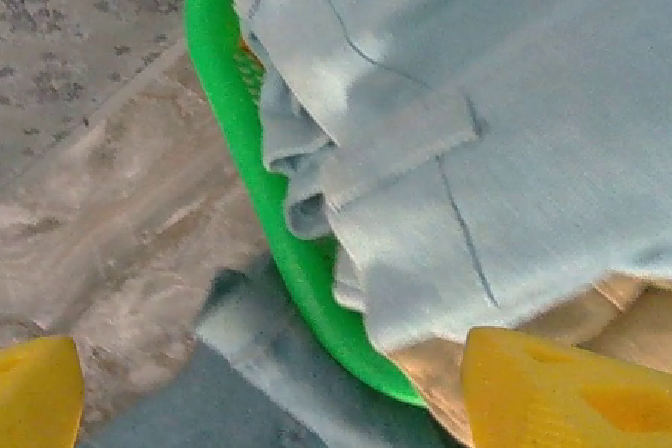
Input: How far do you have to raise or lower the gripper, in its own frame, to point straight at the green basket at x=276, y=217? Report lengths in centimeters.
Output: It's 7.4 cm down.
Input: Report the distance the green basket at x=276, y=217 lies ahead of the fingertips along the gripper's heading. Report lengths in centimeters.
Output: 15.8 cm or so.
